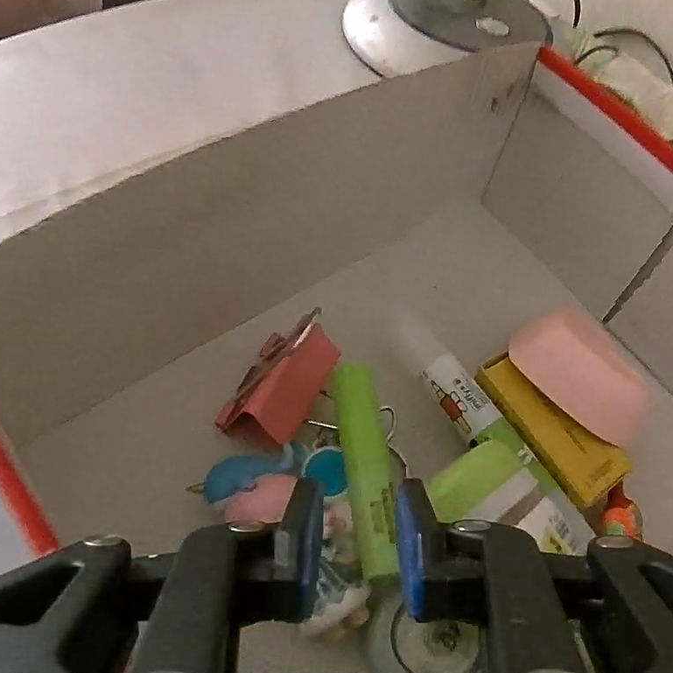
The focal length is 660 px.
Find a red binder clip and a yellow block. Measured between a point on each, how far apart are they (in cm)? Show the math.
Red binder clip: pixel (276, 392), depth ≈ 23.7 cm
Yellow block: pixel (586, 464), depth ≈ 24.0 cm
Difference in the image plane ≈ 12.2 cm
Depth difference = 24.0 − 23.7 = 0.3 cm
Distance = √(difference in the image plane² + depth difference²) = √(12.2² + 0.3²) = 12.2 cm
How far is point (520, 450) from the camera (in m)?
0.242
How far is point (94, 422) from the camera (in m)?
0.246
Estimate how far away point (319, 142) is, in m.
0.232
